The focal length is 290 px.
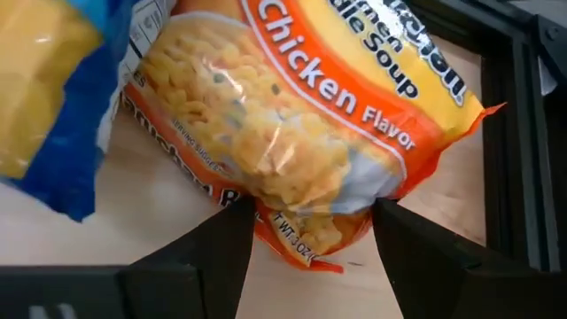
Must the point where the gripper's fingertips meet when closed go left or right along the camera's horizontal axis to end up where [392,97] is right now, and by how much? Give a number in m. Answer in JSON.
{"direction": "right", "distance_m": 0.022}

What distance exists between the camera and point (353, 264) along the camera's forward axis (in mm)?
146

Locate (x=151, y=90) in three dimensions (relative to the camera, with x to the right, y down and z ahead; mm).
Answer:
(-45, -23, 94)

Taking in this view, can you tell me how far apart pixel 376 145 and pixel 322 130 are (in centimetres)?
1.8

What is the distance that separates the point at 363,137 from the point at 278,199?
1.31 inches

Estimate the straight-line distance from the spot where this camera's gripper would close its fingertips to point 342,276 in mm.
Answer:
54

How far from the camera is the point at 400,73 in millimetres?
92

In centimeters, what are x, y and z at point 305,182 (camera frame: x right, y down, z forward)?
(0.5, 0.6, 8.7)

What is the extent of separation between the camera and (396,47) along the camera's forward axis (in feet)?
0.302

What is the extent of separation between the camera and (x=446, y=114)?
0.095 meters

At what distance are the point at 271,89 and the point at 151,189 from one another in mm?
73

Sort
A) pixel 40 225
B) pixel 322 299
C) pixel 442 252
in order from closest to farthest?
pixel 442 252, pixel 40 225, pixel 322 299

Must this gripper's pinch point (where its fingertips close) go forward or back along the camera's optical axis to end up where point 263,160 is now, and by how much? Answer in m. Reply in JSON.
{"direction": "back", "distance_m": 0.024}

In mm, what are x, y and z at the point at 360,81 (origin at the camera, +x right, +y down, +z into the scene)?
(22, -25, 89)

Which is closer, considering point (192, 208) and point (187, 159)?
point (187, 159)

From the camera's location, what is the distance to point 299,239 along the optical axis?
0.328 ft

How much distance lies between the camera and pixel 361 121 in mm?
90

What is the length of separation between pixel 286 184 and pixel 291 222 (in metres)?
0.019

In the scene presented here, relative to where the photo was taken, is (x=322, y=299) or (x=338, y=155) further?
(x=322, y=299)

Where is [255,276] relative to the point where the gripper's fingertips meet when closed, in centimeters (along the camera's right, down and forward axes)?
(-2.5, 3.3, 1.9)

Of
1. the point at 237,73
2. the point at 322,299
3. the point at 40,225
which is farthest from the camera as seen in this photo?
the point at 322,299

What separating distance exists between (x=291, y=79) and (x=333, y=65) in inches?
0.54

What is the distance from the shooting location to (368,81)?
0.089m

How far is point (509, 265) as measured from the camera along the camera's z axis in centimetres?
6.0

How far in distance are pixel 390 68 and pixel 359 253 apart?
9.6cm

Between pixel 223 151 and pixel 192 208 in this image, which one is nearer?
pixel 223 151

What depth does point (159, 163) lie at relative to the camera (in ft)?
0.418
